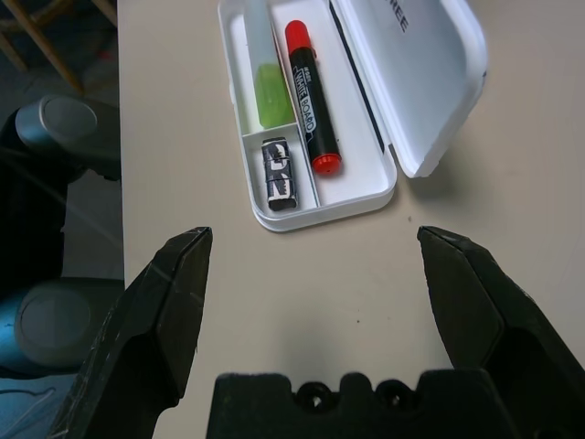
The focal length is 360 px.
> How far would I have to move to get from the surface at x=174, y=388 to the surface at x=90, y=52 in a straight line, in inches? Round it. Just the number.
61
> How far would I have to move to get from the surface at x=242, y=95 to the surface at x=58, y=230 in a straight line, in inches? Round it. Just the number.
12
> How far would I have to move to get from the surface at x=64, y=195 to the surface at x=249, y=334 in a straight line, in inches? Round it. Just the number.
14
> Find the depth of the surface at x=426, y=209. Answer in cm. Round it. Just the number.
21
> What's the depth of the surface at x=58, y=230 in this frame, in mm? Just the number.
406
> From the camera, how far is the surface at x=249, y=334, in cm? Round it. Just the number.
19
